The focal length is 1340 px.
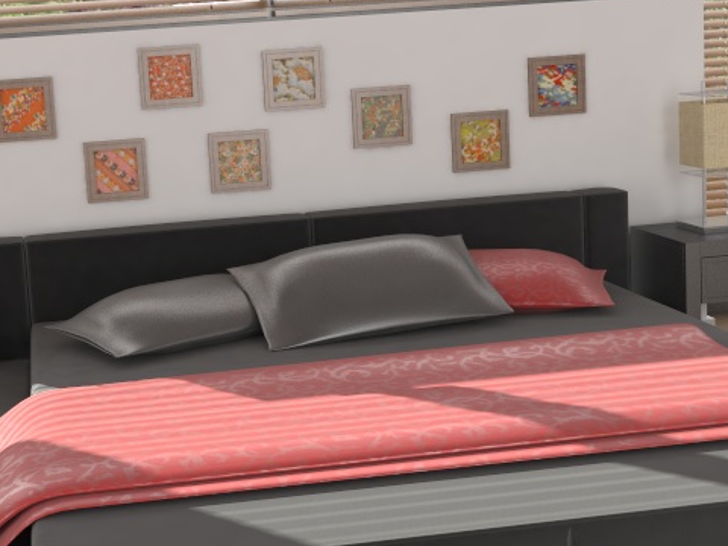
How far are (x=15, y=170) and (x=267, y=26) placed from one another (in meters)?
0.95

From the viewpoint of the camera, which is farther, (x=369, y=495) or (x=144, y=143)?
(x=144, y=143)

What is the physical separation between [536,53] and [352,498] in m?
2.49

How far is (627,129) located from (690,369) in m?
1.79

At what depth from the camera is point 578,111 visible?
4.69 m

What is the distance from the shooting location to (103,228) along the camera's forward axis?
14.3 ft

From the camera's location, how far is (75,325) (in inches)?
149

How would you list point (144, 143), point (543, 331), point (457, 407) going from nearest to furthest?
1. point (457, 407)
2. point (543, 331)
3. point (144, 143)

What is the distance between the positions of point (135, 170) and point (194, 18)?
0.61 m

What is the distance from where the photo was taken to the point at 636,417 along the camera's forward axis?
110 inches

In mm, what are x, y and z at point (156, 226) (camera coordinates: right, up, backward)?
(-662, 148, -4262)

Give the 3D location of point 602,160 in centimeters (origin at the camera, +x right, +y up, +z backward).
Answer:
(82, 39, -475)

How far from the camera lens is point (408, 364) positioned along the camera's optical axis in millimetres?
3323

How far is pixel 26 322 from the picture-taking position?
13.7ft

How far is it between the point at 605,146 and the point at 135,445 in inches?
99.9

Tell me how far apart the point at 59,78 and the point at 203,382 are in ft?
4.87

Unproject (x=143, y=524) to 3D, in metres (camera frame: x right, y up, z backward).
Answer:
(-0.40, -0.45, -2.41)

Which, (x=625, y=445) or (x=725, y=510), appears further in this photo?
(x=625, y=445)

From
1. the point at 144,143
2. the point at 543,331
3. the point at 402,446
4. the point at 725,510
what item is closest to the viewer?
the point at 725,510

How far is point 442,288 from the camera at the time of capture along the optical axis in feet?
12.6

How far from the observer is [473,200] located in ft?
14.8

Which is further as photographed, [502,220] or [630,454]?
[502,220]

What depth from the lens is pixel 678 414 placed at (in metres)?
2.81
